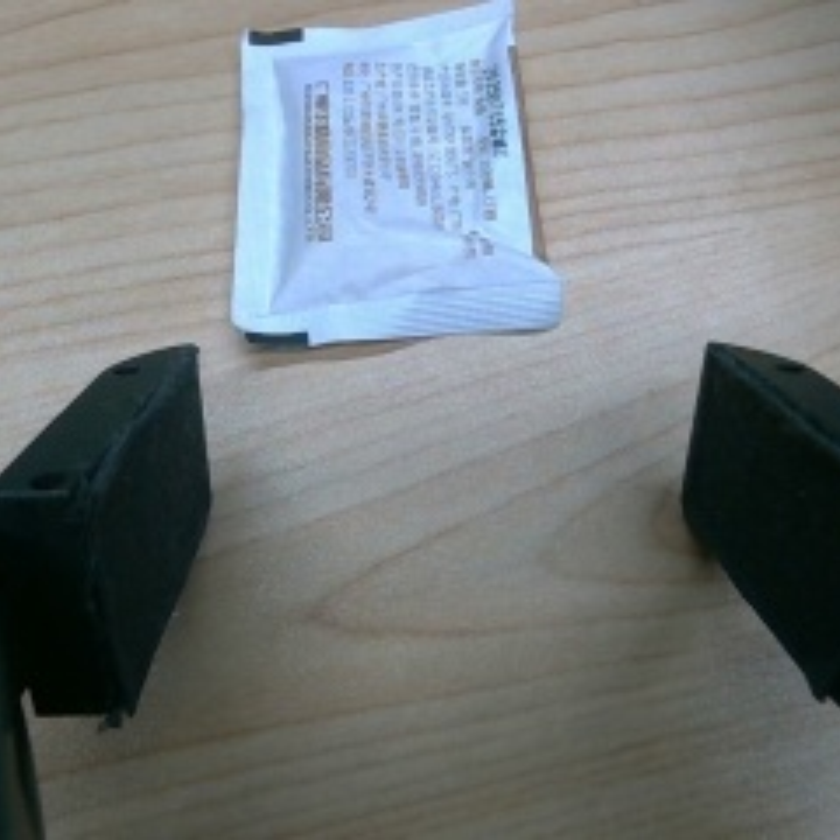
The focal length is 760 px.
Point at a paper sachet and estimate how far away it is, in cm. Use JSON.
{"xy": [386, 253], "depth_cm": 11.6}
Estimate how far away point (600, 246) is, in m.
0.123
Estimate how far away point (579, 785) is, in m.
0.089
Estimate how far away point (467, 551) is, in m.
0.101
